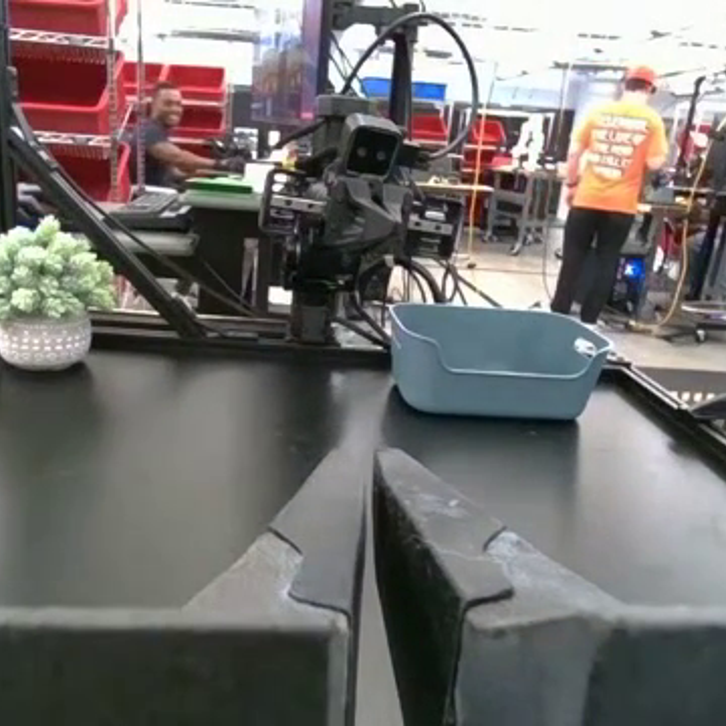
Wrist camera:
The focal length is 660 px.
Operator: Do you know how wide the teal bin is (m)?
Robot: I'd estimate 0.203 metres.
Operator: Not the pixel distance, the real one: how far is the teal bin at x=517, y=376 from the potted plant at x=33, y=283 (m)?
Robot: Looks like 0.476 metres.
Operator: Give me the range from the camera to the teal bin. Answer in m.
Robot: It's about 0.626 metres away.
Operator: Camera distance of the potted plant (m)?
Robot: About 0.633 metres.
